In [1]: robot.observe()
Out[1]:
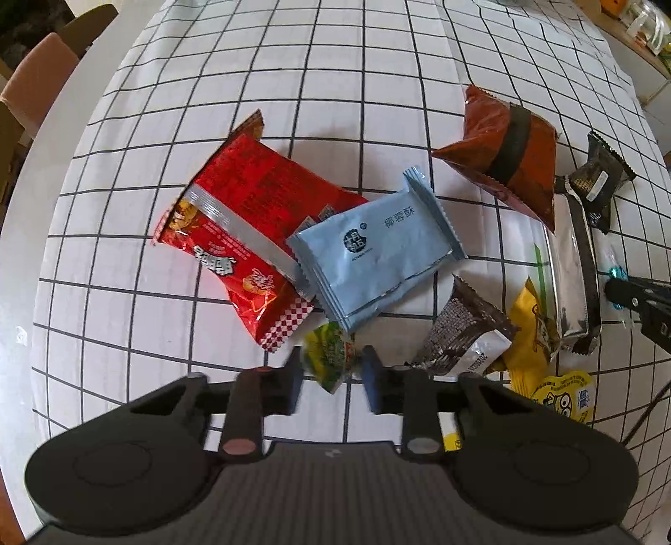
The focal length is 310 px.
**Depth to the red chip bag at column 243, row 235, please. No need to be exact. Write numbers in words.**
Fifteen centimetres.

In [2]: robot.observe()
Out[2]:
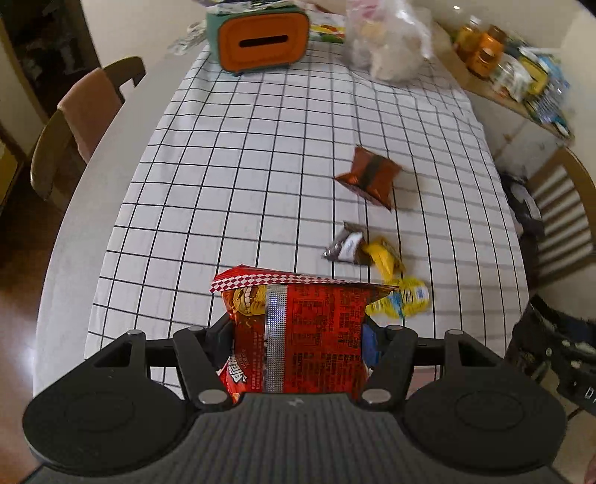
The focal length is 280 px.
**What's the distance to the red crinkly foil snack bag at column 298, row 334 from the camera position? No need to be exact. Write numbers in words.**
Twelve centimetres.

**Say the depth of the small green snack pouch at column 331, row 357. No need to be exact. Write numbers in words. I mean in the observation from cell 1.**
Fourteen centimetres.

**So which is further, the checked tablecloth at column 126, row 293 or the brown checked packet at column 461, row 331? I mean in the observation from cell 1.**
The checked tablecloth.

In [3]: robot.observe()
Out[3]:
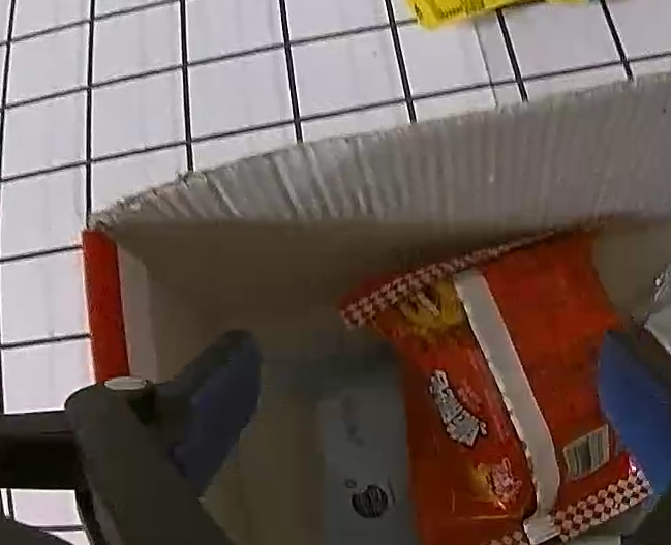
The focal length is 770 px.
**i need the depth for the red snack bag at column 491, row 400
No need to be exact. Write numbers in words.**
Twenty-two centimetres.

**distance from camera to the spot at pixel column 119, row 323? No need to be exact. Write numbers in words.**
Twenty centimetres.

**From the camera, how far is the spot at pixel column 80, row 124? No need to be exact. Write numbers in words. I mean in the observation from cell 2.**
Forty-six centimetres.

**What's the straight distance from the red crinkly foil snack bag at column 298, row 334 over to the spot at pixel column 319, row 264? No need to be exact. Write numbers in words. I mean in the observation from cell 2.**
Twenty-three centimetres.

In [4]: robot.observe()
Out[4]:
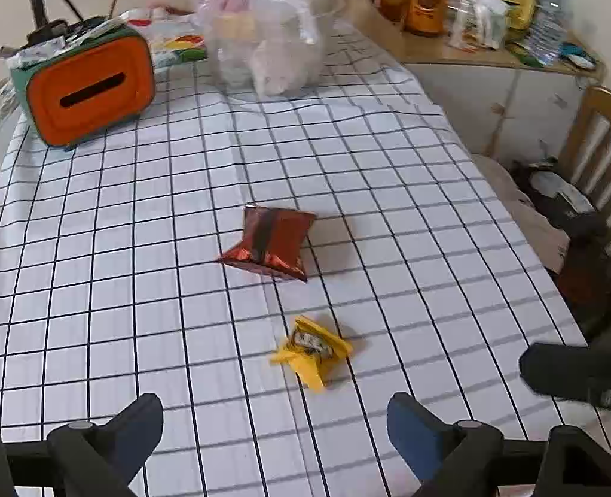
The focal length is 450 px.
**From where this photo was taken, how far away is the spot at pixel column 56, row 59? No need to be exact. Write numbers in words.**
Forty-seven centimetres.

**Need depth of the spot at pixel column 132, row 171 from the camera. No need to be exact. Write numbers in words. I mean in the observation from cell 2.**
Thirty-eight centimetres.

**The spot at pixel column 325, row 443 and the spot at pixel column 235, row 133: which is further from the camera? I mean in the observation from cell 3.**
The spot at pixel column 235, row 133.

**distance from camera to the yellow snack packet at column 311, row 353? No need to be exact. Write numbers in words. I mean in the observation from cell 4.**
Thirty-seven centimetres.

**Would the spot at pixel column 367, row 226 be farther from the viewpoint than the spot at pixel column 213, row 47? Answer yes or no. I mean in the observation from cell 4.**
No.

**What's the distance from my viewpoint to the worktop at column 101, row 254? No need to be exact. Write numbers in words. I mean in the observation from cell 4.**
Forty-five centimetres.

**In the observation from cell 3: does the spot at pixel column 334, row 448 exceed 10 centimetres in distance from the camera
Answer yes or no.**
Yes.

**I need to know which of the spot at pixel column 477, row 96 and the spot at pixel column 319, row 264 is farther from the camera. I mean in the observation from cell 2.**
The spot at pixel column 477, row 96.

